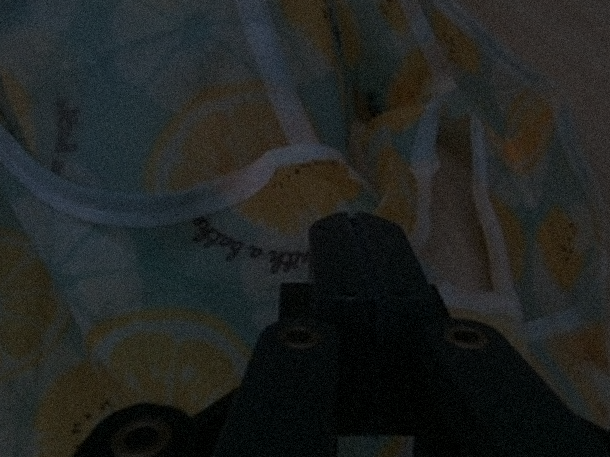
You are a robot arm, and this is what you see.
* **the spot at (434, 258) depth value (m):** 0.20
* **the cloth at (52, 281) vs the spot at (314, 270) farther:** cloth at (52, 281)
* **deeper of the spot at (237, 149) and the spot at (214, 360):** spot at (237, 149)
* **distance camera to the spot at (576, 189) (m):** 0.19
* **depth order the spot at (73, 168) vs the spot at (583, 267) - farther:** spot at (583, 267)
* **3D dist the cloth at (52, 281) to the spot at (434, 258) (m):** 0.14
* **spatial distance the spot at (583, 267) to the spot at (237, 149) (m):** 0.13
